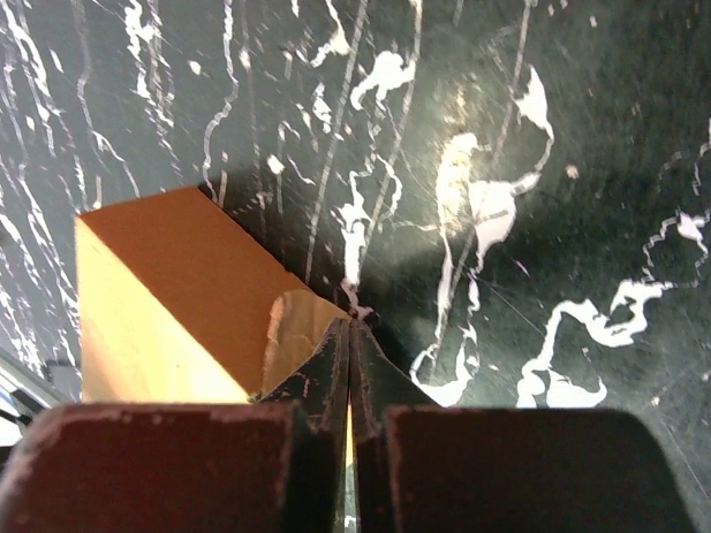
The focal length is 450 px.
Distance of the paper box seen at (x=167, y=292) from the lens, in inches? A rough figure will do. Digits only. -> 6
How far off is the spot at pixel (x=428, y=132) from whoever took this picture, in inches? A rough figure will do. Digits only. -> 5
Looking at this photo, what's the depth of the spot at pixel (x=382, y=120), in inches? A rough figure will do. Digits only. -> 5
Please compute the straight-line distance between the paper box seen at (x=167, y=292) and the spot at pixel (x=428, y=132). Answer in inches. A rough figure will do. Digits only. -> 4
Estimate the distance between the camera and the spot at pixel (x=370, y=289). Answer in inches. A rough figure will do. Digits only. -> 6
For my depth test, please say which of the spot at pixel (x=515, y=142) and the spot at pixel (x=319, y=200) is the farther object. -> spot at pixel (x=319, y=200)
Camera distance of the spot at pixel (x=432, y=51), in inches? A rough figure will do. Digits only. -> 5
